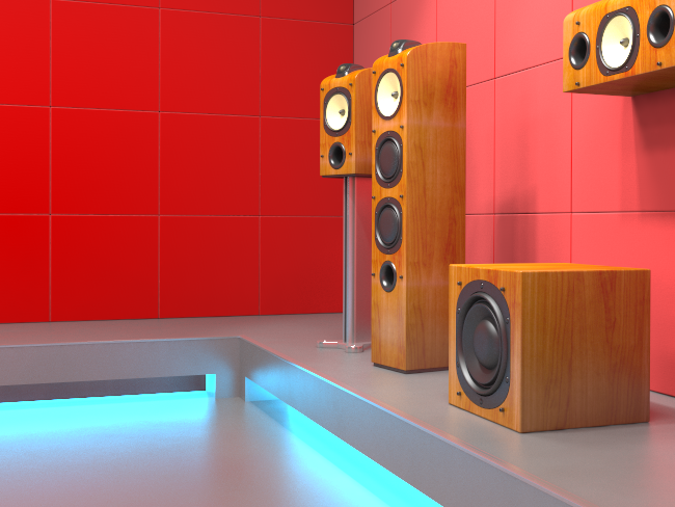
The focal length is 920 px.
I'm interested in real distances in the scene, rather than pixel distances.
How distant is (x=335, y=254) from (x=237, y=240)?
1.72 feet

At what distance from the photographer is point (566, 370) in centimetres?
208

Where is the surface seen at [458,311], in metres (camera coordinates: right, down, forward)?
(0.30, 0.14, 2.31)

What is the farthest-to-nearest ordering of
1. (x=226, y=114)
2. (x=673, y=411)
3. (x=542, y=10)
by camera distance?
(x=226, y=114) > (x=542, y=10) > (x=673, y=411)

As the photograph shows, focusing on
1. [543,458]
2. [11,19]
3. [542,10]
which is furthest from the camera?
[11,19]

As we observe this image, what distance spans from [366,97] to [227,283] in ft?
5.23

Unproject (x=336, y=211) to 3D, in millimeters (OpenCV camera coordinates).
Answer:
(-2, -219, 4768)

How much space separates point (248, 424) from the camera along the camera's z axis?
3293 mm

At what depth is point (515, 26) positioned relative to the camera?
3.22m

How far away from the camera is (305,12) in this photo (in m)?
4.68

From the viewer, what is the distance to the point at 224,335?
12.6ft

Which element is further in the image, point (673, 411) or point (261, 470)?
point (261, 470)

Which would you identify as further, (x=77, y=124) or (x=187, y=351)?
(x=77, y=124)

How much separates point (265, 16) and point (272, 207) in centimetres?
96

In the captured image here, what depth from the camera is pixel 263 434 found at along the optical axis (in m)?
3.13

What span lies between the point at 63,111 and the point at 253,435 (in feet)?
6.58

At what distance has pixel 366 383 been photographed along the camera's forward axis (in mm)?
2677

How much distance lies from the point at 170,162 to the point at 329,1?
1.18m

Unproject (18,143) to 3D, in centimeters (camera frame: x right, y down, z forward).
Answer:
(-146, -50, 425)

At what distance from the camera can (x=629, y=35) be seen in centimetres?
229

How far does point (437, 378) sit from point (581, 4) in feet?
4.08

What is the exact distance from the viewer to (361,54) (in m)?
4.66

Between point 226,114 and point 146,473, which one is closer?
point 146,473
